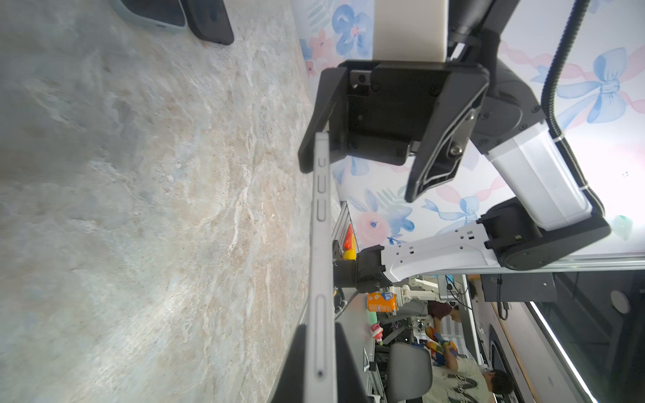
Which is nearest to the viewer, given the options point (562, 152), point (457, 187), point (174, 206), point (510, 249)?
point (174, 206)

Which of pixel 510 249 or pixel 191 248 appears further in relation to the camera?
pixel 510 249

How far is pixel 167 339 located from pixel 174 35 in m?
0.283

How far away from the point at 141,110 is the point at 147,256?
0.120 m

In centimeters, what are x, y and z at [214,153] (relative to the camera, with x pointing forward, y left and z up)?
(27.2, 12.4, 5.9)

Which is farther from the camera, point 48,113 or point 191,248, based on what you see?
point 191,248

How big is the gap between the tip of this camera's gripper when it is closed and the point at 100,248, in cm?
17.1

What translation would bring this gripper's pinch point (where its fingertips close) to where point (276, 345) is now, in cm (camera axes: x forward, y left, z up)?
(24.2, 5.9, -14.3)

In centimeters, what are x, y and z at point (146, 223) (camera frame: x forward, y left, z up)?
(19.3, 14.5, -1.3)

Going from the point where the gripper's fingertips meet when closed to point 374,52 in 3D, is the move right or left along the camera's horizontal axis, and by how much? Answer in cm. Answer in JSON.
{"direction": "right", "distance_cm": 4.3}

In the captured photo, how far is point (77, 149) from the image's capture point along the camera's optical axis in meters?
0.157

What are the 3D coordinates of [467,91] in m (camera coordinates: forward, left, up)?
(0.125, -0.084, 0.060)

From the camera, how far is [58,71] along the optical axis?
154mm

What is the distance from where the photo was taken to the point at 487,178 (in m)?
0.655

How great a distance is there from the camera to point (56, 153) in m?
0.148

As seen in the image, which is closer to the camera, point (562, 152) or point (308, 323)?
point (308, 323)

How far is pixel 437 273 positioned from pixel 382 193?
1.014 ft

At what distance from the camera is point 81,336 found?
148 mm

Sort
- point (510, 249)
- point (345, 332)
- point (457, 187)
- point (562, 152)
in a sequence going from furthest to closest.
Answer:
point (457, 187) > point (345, 332) > point (510, 249) > point (562, 152)

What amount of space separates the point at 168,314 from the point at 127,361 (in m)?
0.038

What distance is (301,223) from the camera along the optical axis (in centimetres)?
46.2

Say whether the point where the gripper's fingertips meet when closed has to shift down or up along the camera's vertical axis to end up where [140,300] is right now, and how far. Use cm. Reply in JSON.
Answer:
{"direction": "down", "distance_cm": 1.9}

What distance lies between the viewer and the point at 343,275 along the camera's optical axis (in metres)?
0.534

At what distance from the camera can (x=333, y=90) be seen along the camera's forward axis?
152 mm

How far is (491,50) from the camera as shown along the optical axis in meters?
0.194

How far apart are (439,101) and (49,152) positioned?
243 mm

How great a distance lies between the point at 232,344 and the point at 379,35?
31.2 centimetres
